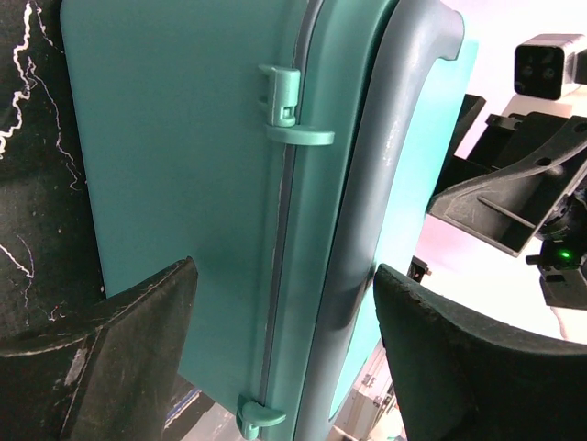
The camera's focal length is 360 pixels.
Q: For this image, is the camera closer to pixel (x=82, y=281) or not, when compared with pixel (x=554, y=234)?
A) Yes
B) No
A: A
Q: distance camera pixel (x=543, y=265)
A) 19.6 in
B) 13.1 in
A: B
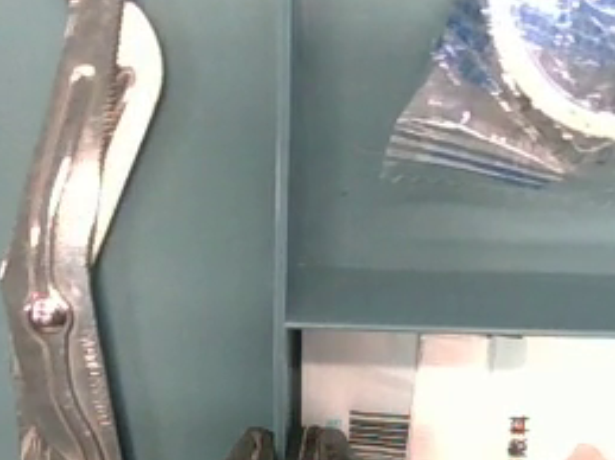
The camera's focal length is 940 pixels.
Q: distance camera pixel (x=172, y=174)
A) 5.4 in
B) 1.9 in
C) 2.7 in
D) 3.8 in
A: A
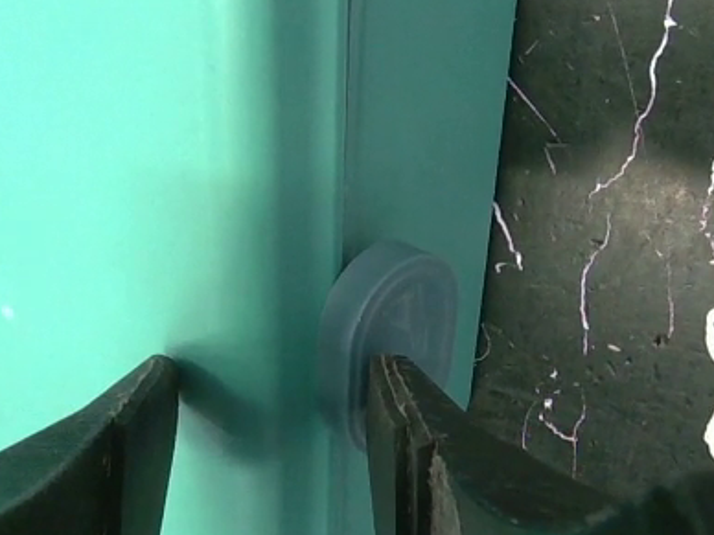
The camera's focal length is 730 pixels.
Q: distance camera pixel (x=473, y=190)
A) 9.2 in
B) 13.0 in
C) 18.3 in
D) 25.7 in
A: A
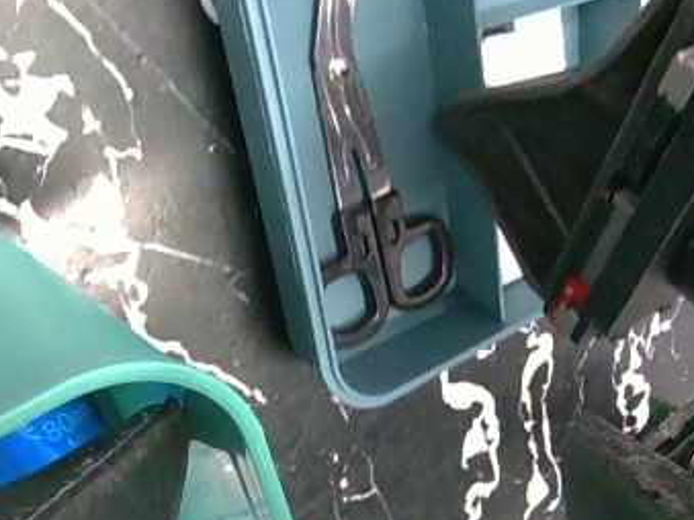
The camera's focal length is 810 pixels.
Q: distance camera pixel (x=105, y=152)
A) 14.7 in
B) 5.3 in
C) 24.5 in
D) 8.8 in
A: D
